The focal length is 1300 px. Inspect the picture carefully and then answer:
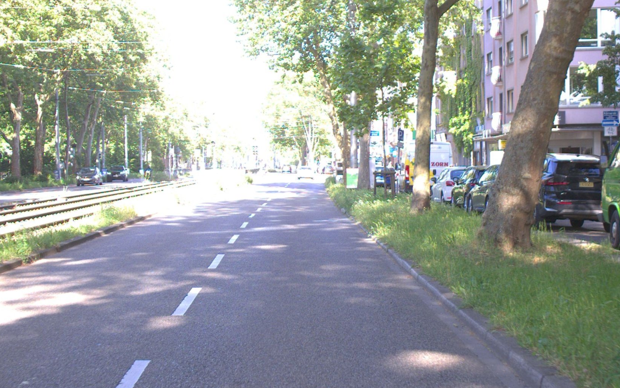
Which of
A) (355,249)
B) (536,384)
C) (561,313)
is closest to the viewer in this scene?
(536,384)

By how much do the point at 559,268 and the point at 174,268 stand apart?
589 cm

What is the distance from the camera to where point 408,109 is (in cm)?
4126

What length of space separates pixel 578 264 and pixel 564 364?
7935 millimetres

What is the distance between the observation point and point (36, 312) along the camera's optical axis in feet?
43.3

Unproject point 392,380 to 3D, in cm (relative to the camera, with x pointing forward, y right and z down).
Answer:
(940, 60, 134)

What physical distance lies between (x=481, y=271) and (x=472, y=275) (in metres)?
0.27

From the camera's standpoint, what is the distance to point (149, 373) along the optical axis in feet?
31.4

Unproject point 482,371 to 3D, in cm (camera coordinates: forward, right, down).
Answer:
(973, 129, 132)

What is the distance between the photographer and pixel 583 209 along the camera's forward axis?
86.9ft

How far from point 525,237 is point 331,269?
287cm

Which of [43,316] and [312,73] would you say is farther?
[312,73]

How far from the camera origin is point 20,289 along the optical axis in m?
15.5

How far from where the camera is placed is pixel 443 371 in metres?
9.83

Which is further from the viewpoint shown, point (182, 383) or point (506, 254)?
point (506, 254)

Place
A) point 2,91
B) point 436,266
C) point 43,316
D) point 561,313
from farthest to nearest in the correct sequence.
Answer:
point 2,91 → point 436,266 → point 43,316 → point 561,313

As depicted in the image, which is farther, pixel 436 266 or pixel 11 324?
pixel 436 266

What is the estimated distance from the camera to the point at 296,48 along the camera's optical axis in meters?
68.1

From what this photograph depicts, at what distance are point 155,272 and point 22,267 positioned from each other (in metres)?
2.02

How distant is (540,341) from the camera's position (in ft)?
33.0

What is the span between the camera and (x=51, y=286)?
51.9 ft

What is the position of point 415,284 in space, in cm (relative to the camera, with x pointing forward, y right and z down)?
(1670, 136, 115)

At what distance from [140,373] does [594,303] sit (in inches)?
172
